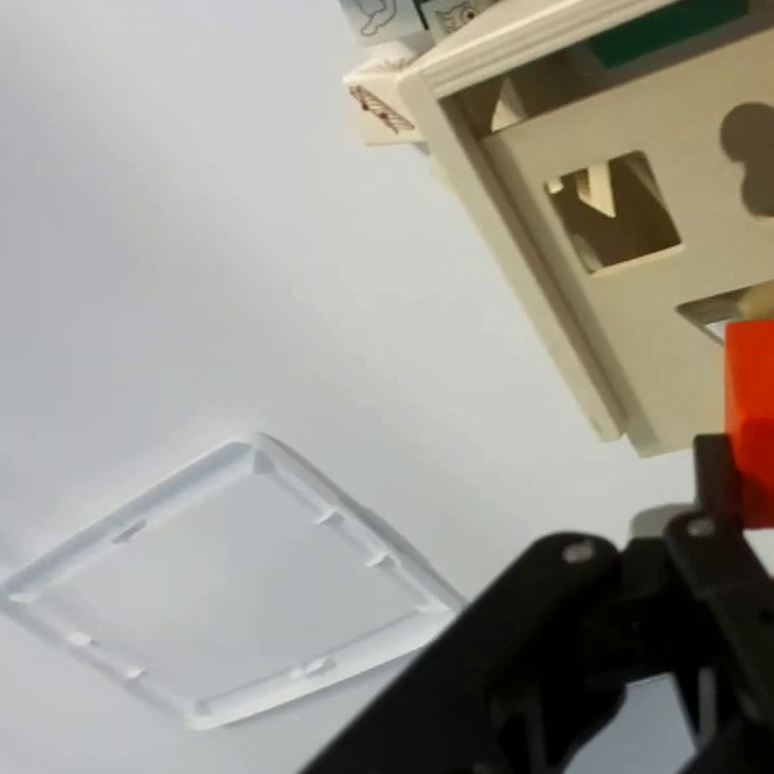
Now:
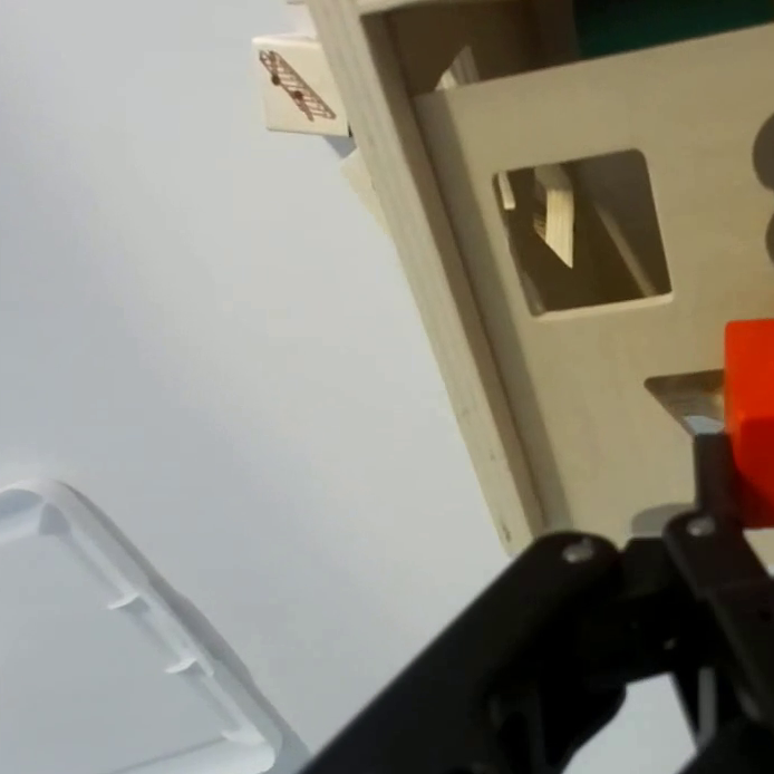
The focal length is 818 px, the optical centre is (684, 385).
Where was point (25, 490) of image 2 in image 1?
[238, 442]
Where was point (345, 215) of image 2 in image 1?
[433, 197]
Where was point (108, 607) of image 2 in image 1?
[314, 522]
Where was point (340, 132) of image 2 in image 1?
[420, 138]
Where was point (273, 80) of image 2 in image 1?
[363, 107]
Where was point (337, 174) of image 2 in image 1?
[424, 170]
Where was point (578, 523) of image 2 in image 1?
[650, 420]
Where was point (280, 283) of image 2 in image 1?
[394, 257]
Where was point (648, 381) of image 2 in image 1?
[679, 308]
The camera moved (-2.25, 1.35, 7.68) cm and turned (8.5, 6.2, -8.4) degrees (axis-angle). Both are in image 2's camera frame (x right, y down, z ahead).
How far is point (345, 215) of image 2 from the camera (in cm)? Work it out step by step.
Same point in image 1: (433, 197)
Lens distortion: small
Corrected for the turn = (433, 197) rotated by (-8.5, -6.2, 8.4) degrees = (363, 275)
Parallax in y = 275 - 215 = 60 px
Pixels from centre = 275 - 385 = -110 px
Depth = (focal length · move down - pixels from centre · move ahead) / parallax = (818 · 1.35 - (-110) · 7.68) / 60 = (1104.3 - (-844.8)) / 60 = 1949.1 / 60 = 32.5 cm
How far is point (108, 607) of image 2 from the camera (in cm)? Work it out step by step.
Same point in image 1: (314, 522)
Lens distortion: small
Corrected for the turn = (314, 522) rotated by (-8.5, -6.2, 8.4) degrees = (159, 594)
Parallax in x = 159 - 108 = 51 px
Pixels from centre = 159 - 684 = -525 px
Depth = (focal length · move right - pixels from centre · move ahead) / parallax = (818 · (-2.25) - (-525) · 7.68) / 51 = (-1840.5 - (-4032)) / 51 = 2191.5 / 51 = 43.0 cm
